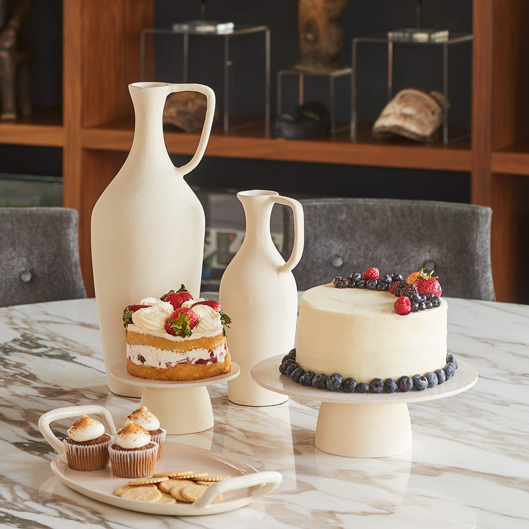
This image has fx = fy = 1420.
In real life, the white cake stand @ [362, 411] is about 1 ft long.
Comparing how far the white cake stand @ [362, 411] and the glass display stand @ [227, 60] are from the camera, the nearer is the white cake stand.
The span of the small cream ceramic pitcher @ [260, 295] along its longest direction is 1 ft.
